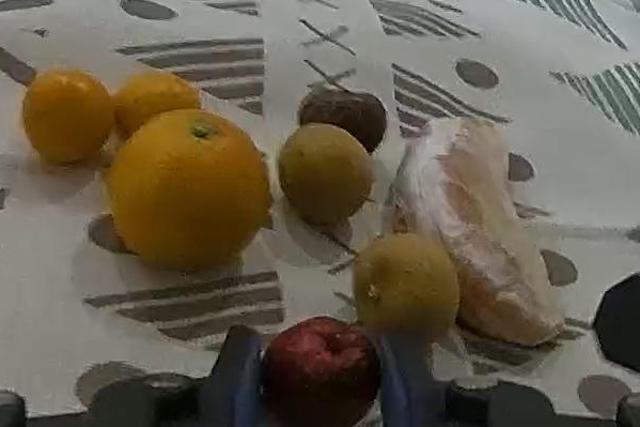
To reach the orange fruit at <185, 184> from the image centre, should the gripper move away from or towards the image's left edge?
towards
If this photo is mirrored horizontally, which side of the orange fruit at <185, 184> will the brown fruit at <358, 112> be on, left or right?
left
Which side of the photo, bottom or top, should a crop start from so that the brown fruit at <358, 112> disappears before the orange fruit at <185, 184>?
top
